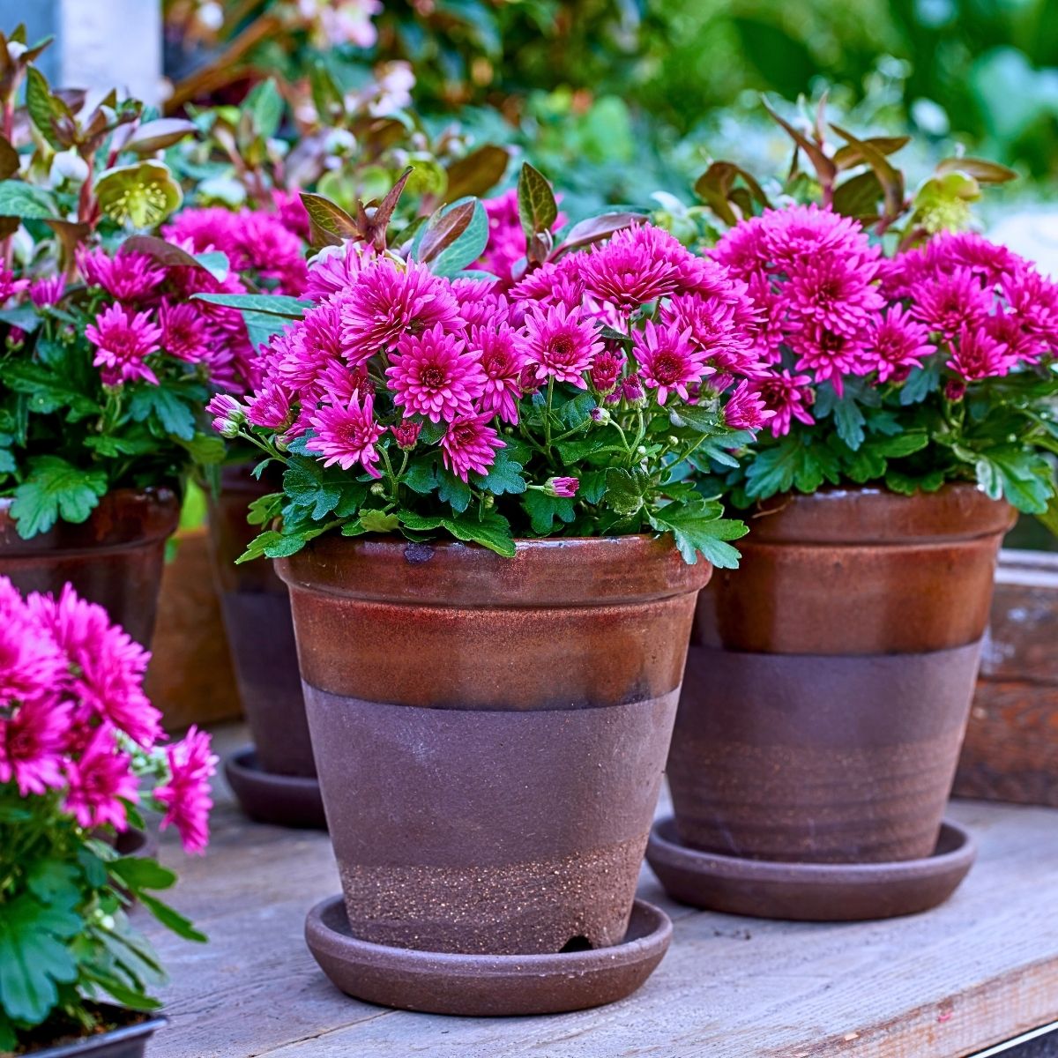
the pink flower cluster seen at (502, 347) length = 0.22 m
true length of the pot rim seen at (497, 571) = 0.18 m
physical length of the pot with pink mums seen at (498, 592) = 0.35 m
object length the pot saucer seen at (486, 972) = 0.14 m
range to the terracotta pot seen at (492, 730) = 0.92 m
